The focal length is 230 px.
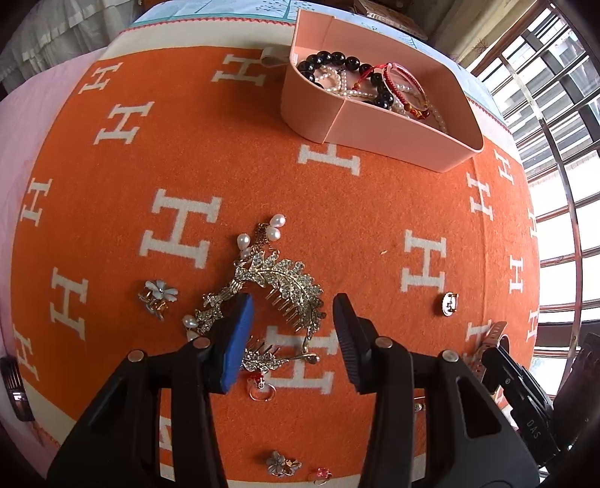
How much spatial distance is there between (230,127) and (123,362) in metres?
0.152

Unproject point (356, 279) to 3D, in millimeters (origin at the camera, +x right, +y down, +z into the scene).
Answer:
(38, 27, 140)

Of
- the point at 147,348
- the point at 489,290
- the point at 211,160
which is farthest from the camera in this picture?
the point at 489,290

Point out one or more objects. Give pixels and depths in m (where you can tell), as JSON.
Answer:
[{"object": "flower earring", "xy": [159, 295], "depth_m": 0.107}, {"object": "round brooch", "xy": [449, 303], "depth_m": 0.146}, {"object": "gold leaf hair comb", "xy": [289, 285], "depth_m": 0.129}, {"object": "pink box", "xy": [379, 131], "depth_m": 0.136}, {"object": "orange blanket", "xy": [338, 210], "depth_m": 0.147}, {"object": "red-stone ring", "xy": [261, 389]}]

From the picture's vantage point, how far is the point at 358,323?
89mm

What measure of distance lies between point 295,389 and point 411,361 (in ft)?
0.280

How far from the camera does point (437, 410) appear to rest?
1.79 inches

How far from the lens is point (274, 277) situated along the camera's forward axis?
0.422 feet

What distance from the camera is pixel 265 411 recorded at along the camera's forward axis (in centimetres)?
11.3

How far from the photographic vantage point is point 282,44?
0.176m

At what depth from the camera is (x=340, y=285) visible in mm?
137

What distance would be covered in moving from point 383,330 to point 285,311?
0.223ft

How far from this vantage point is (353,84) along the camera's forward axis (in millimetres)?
175

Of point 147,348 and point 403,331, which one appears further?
point 403,331

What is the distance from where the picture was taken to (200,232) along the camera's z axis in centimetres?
12.8

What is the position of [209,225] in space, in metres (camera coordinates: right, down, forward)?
(-0.050, -0.007, 0.130)

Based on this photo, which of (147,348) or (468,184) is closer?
(147,348)

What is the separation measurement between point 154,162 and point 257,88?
0.098 meters
